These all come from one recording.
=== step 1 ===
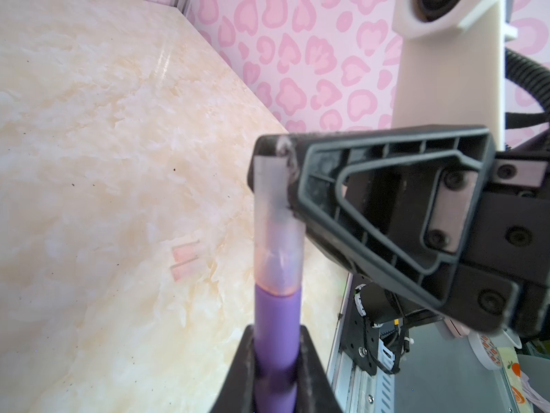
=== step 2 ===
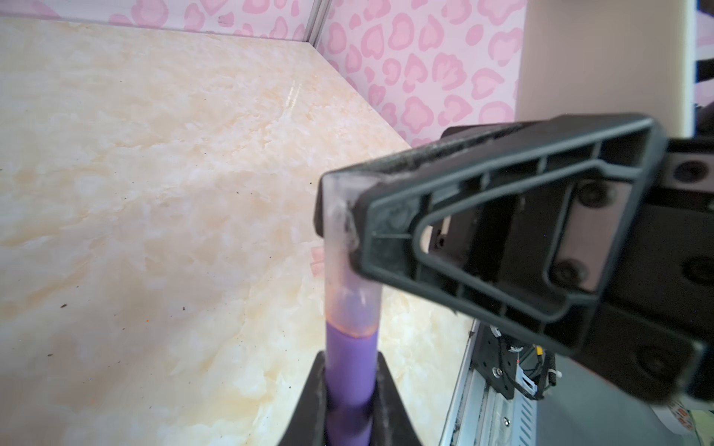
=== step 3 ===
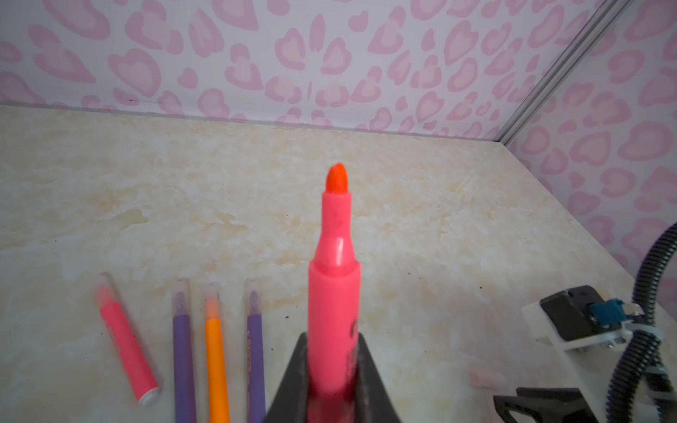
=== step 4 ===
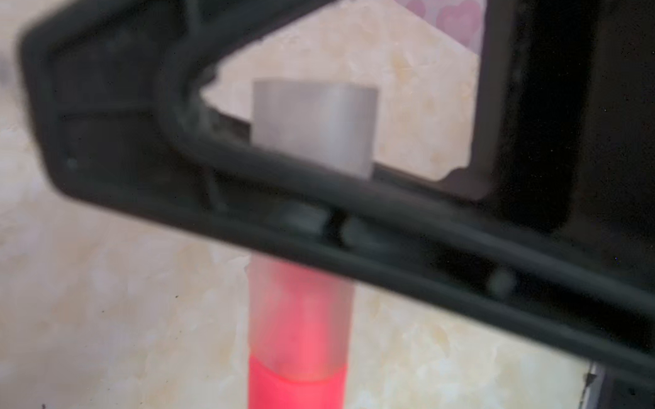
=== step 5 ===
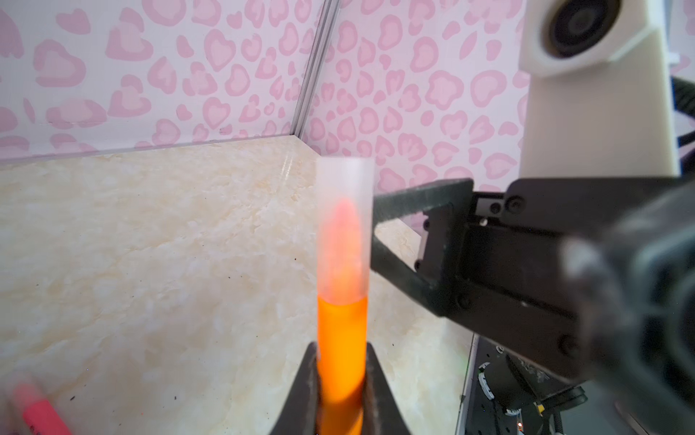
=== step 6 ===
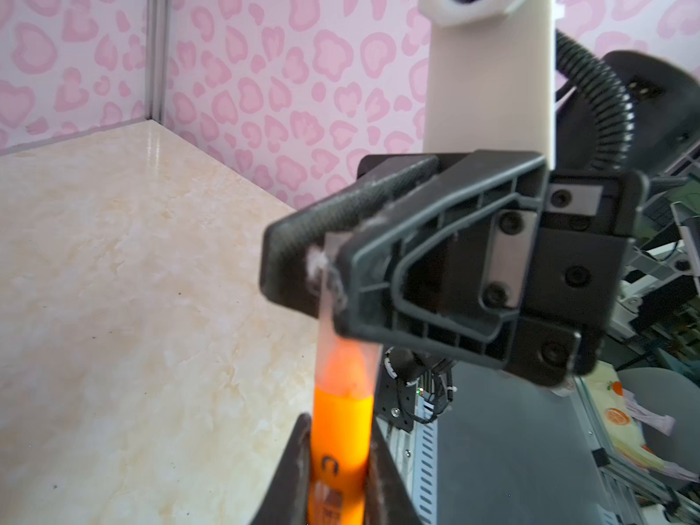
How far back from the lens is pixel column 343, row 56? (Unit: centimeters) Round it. 60
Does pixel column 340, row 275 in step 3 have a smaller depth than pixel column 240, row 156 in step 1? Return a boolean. True
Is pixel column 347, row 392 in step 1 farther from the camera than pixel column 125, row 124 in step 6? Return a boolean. False
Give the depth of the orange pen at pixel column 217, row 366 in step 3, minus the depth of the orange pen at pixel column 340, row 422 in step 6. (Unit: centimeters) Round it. 15
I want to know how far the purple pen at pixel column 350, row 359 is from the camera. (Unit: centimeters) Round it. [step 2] 6
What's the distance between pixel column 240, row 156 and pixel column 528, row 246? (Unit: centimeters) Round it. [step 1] 40
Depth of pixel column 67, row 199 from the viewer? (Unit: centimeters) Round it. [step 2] 24
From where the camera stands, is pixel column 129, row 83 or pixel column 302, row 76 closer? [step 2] pixel column 129, row 83
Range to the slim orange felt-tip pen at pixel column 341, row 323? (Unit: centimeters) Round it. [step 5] 7
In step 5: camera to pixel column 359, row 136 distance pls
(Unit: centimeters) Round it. 76
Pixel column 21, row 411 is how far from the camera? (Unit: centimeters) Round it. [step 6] 28
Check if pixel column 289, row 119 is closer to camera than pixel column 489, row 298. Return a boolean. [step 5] False
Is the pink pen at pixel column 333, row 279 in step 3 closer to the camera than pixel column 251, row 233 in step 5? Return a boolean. True
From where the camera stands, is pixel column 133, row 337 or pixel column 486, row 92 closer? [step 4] pixel column 486, row 92
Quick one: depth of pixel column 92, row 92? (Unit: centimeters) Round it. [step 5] 42
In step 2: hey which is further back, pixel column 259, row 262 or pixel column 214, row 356 pixel column 259, row 262
